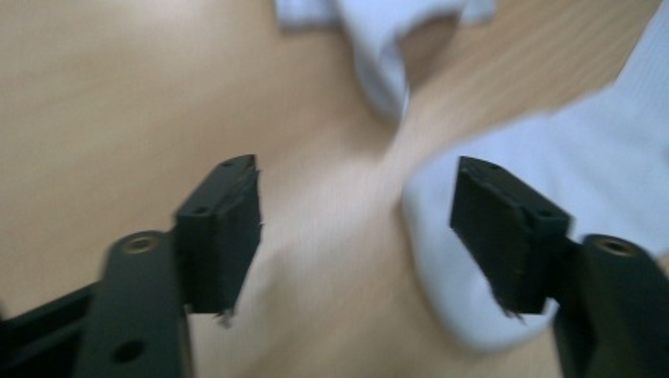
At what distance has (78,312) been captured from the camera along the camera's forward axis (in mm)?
65

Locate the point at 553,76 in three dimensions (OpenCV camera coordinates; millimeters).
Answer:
(121, -63, 189)

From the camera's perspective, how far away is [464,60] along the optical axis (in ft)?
0.620

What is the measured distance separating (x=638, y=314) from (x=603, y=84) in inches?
7.38

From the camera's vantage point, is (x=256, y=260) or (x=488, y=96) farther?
(x=488, y=96)

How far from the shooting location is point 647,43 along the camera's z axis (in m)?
0.205

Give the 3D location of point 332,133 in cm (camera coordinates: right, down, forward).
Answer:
(-0.1, -2.7, 16.4)

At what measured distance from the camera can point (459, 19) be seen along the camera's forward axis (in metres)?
0.201

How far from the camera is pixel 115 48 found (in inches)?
6.94

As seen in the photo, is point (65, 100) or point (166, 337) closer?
point (166, 337)

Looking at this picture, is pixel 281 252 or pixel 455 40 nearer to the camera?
pixel 281 252

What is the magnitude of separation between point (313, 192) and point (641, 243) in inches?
5.84

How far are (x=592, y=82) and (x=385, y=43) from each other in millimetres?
120

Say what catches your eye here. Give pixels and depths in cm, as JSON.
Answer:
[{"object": "flat sock", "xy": [568, 196], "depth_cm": 15.9}]

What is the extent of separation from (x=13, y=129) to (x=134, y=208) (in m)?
0.071

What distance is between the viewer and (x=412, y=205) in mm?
152

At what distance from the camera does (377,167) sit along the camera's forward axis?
0.158 meters

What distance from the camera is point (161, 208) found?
0.471 ft
